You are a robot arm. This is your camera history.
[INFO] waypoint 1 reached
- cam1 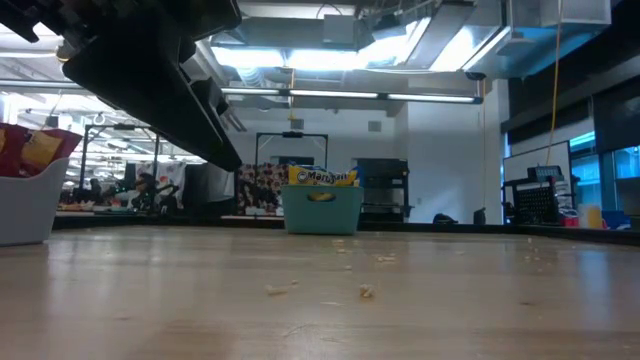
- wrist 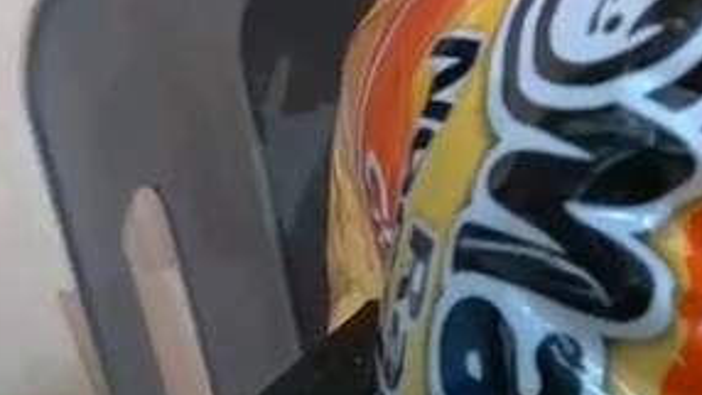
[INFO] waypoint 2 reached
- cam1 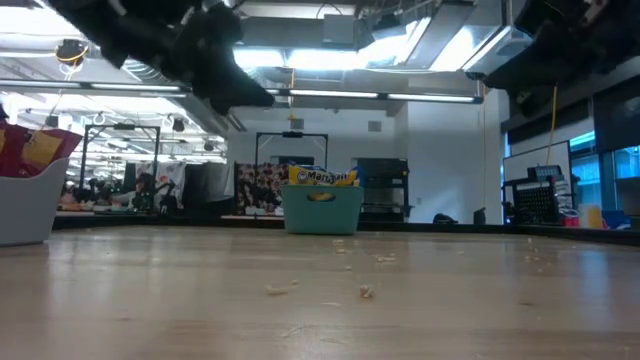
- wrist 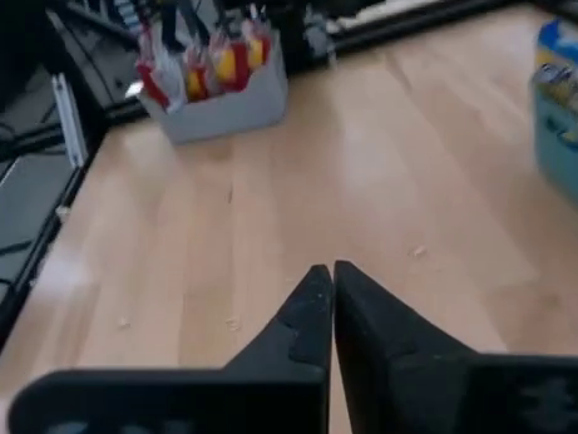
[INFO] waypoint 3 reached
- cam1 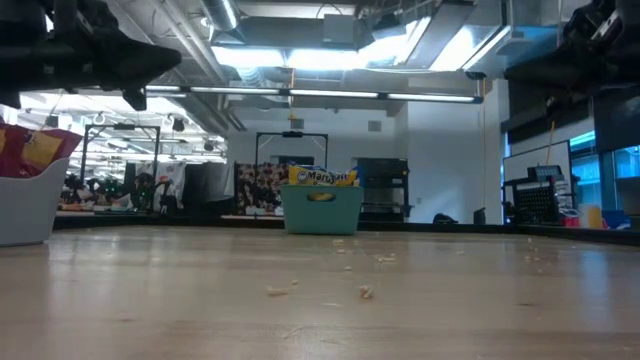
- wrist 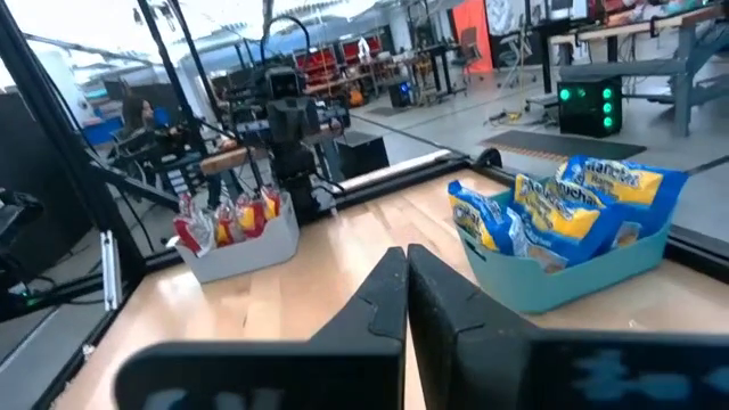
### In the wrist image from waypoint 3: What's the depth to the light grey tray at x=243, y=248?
about 60.6 cm

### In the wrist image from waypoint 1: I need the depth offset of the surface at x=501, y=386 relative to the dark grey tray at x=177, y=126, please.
about -12.2 cm

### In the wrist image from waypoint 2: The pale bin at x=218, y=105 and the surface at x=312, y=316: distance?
about 49.8 cm

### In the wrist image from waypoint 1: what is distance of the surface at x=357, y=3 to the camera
about 16.9 cm

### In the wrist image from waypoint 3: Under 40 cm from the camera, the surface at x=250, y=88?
no

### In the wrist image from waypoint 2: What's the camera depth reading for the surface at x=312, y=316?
about 7.5 cm

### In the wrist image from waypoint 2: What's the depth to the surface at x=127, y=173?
about 55.9 cm

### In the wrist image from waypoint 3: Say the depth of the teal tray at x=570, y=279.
about 35.0 cm

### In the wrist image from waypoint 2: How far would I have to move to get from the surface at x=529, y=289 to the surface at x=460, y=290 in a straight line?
about 4.5 cm

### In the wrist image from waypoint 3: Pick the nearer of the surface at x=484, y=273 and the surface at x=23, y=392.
the surface at x=484, y=273

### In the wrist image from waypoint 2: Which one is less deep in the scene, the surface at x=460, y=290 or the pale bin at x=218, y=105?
the surface at x=460, y=290

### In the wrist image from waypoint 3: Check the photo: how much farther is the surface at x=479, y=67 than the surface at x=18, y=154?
about 200.4 cm

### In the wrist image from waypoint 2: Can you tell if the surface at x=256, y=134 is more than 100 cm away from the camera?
no

